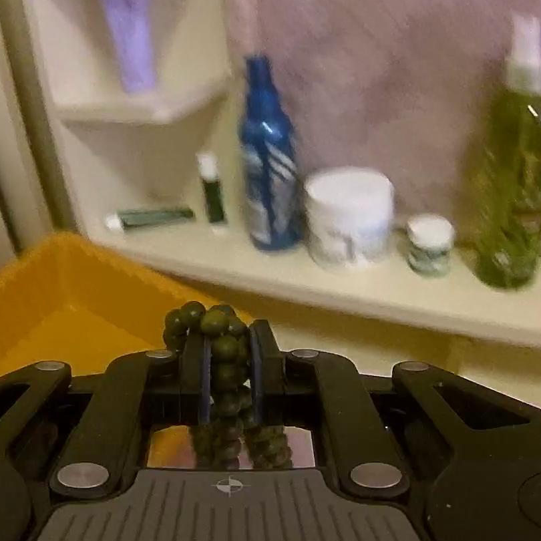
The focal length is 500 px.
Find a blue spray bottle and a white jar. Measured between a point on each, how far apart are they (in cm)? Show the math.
Blue spray bottle: pixel (267, 156), depth ≈ 36.2 cm
White jar: pixel (351, 224), depth ≈ 33.9 cm
Offset across the image ≈ 7.5 cm
Depth offset = 36.2 − 33.9 = 2.3 cm
Distance = √(offset across the image² + depth offset²) = √(7.5² + 2.3²) = 7.8 cm
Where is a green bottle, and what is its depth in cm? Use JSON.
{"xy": [517, 163], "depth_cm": 27.2}
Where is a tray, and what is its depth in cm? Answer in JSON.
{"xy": [17, 317], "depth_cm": 41.2}
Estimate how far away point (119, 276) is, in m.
0.429
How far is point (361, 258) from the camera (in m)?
0.348
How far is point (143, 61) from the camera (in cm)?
38.6
